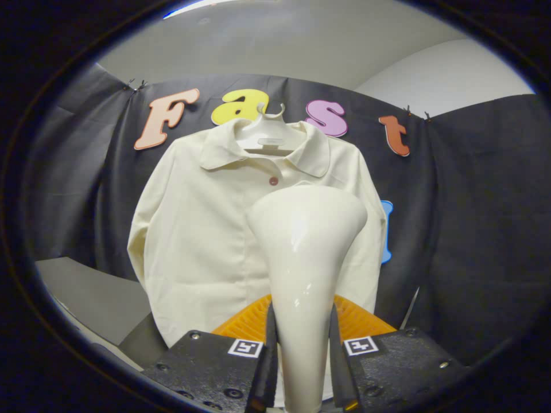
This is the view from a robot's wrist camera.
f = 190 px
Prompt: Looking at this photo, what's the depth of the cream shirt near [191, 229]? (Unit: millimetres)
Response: 255 mm.

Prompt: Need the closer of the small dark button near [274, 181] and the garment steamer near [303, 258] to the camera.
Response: The garment steamer.

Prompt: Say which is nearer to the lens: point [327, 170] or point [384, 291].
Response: Point [327, 170].

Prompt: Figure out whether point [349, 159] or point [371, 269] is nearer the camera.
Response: Point [371, 269].

